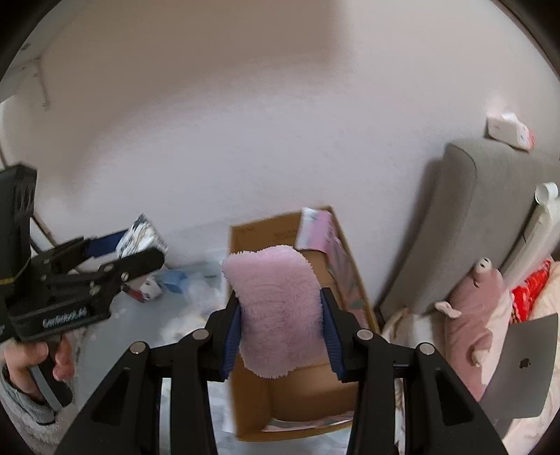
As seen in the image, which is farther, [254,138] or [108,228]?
[108,228]

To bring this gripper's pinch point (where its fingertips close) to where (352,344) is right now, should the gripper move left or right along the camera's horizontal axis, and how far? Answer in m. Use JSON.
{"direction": "right", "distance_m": 0.027}

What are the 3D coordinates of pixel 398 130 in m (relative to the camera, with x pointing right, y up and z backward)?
(0.188, 0.170, -0.274)

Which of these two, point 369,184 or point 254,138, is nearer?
point 254,138

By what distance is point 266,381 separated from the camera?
25.2 centimetres

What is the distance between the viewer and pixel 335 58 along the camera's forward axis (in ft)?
0.651

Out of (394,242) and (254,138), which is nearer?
(254,138)

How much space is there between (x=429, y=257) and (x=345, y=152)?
0.274m

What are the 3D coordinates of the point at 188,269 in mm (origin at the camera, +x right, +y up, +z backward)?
(-198, -69, -430)

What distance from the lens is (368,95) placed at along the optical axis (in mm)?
235

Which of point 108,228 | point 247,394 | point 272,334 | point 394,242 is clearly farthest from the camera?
point 394,242

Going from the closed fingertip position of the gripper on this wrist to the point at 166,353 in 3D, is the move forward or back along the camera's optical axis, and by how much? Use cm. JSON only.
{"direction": "back", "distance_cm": 6.1}

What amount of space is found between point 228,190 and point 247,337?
10.29 inches

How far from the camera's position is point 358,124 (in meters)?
0.268

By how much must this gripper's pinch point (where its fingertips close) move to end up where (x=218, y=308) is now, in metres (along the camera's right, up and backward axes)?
(-0.113, -0.093, -0.233)

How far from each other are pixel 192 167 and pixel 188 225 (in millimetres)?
117

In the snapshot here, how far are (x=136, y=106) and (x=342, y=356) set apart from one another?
0.342 m

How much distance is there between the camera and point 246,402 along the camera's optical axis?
185 mm

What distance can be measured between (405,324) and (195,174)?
0.627m

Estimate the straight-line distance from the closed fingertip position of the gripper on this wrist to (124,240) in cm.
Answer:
13.7

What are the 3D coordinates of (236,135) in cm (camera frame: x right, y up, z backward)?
(-6.0, 13.8, -26.6)

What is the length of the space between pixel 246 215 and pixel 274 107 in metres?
0.186

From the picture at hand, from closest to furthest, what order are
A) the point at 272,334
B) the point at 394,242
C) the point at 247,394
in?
the point at 272,334 < the point at 247,394 < the point at 394,242

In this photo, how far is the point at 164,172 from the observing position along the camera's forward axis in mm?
285

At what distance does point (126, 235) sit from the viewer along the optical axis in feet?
0.479

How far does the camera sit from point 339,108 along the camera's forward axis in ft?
0.818

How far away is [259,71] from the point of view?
0.206 m
